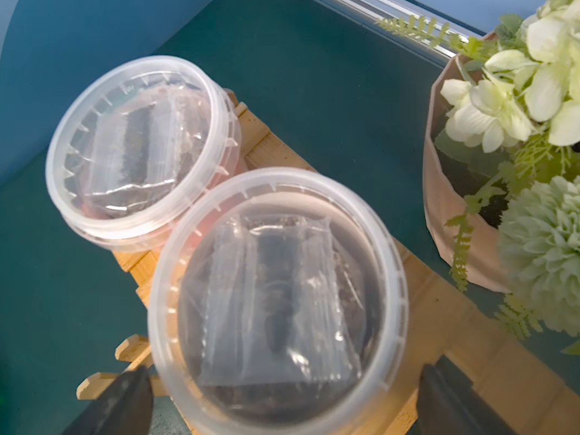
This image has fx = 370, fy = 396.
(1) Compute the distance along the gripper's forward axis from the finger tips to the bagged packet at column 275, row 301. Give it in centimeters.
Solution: 1.2 cm
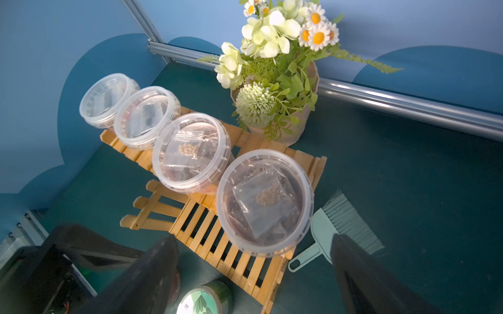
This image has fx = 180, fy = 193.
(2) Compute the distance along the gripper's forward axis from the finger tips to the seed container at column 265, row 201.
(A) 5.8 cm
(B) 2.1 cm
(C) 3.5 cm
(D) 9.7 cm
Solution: (C) 3.5 cm
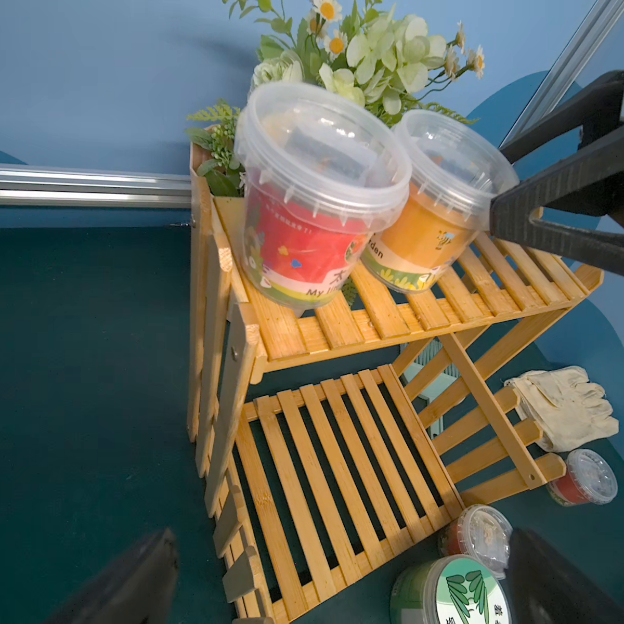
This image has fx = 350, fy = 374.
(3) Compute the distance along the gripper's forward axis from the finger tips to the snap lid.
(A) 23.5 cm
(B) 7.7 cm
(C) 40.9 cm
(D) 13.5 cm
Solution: (D) 13.5 cm
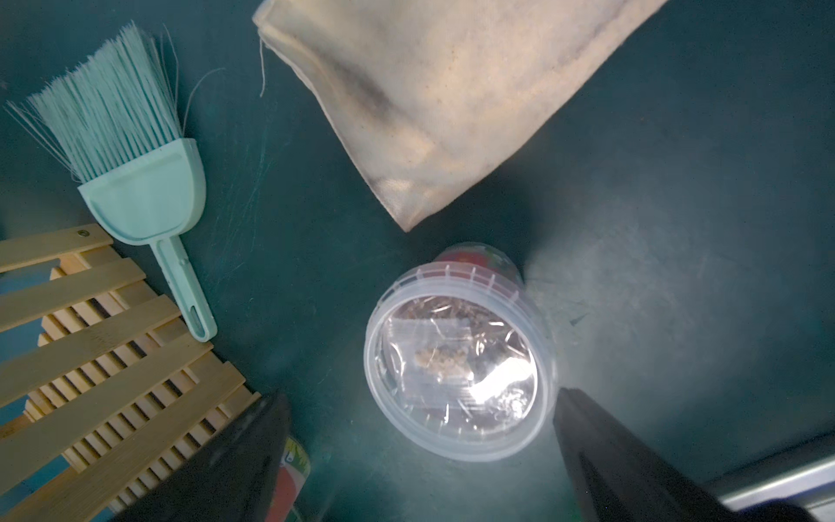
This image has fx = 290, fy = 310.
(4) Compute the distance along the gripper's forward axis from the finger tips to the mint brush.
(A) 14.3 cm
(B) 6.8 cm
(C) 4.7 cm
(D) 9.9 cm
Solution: (A) 14.3 cm
